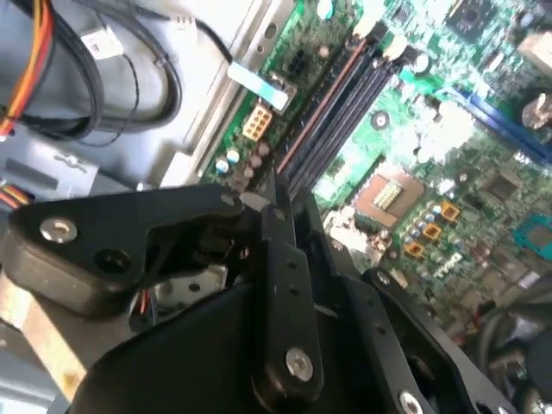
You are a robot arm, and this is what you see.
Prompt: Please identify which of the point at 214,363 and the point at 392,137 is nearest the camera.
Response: Depth-wise, of the point at 214,363 and the point at 392,137, the nearer is the point at 214,363.

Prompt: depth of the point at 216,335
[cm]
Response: The z-distance from the camera to the point at 216,335 is 6.9 centimeters.

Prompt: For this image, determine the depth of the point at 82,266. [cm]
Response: The point at 82,266 lies at roughly 6.2 centimeters from the camera.

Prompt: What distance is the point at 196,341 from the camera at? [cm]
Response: Relative to the camera, the point at 196,341 sits at a depth of 6.6 centimeters.

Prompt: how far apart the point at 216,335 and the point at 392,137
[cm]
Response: The distance separating the point at 216,335 and the point at 392,137 is roughly 18.9 centimeters.

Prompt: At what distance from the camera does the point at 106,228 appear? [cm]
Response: Relative to the camera, the point at 106,228 sits at a depth of 7.4 centimeters.

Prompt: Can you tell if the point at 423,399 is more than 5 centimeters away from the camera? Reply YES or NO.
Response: YES

